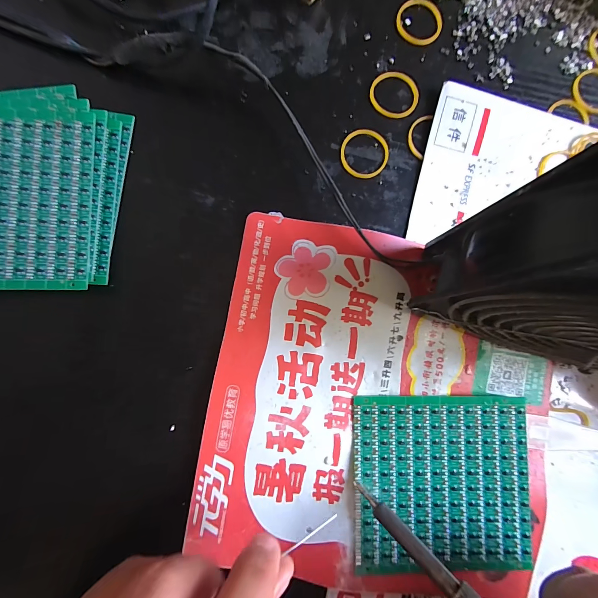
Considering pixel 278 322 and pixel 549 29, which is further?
pixel 549 29

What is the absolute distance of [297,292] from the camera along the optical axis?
0.582 feet

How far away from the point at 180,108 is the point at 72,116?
5.6 cm

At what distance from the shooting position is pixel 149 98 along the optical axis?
18.0 cm

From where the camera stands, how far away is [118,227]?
0.566ft

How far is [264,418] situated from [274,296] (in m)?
0.068

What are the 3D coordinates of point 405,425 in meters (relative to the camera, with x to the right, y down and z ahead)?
(0.061, 0.073, 0.173)

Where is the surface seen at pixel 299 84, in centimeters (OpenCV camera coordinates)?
(0.0, -13.3, 18.7)

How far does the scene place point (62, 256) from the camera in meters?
0.155

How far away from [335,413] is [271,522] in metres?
0.069

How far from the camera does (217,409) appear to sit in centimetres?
16.4

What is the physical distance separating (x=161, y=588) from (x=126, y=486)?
0.249 feet

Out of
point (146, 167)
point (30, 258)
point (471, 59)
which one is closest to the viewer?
point (30, 258)

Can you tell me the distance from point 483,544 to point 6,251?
0.980ft

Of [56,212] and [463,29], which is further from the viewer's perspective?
[463,29]

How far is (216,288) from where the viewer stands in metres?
0.175

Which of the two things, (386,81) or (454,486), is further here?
(386,81)

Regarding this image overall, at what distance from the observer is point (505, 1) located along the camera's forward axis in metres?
0.198

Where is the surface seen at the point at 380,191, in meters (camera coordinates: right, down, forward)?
(0.051, -0.067, 0.188)

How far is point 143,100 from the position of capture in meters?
0.179

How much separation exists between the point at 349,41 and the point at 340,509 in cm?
28.1

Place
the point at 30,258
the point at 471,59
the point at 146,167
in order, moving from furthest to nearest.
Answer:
the point at 471,59
the point at 146,167
the point at 30,258

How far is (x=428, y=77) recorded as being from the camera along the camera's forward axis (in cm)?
19.1
